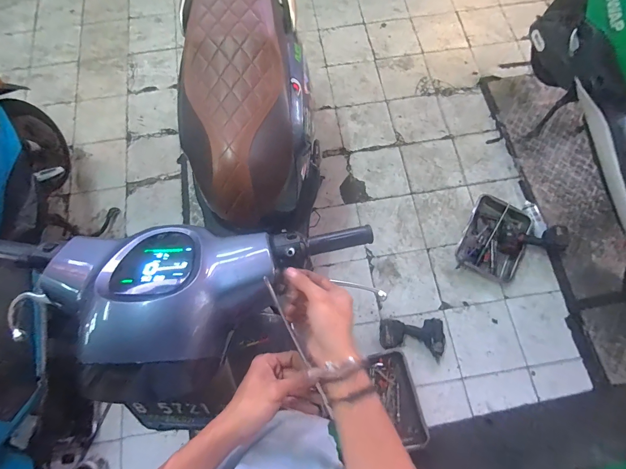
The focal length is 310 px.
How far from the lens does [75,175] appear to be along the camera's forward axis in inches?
67.76

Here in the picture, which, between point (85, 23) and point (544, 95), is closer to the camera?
point (544, 95)

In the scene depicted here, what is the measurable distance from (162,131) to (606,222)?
2.40 metres

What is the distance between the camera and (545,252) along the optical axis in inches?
59.53

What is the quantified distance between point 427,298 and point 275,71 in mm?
1180

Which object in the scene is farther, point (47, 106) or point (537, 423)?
point (47, 106)

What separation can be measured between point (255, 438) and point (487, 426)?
1346 mm

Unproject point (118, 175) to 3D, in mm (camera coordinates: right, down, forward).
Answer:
(-1084, -331, 1734)

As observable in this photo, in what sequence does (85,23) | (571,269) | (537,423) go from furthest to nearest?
1. (85,23)
2. (571,269)
3. (537,423)

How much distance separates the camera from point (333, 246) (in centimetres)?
51.6

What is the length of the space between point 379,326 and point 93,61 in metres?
2.26

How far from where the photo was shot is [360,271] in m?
1.55

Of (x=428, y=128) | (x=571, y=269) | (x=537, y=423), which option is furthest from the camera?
(x=428, y=128)

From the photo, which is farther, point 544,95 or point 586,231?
point 544,95

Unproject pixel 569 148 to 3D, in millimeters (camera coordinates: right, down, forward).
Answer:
(1422, -478, 1722)

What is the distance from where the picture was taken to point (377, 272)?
153.9cm

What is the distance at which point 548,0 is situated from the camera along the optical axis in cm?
200.9

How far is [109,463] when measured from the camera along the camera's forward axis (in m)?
1.27

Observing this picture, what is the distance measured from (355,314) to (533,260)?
0.91 meters

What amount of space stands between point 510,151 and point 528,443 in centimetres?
141.9

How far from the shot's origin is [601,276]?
149.7 centimetres

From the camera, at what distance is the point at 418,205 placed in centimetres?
162.9

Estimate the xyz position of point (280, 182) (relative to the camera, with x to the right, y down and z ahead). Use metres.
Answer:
(-0.102, -0.167, 0.994)
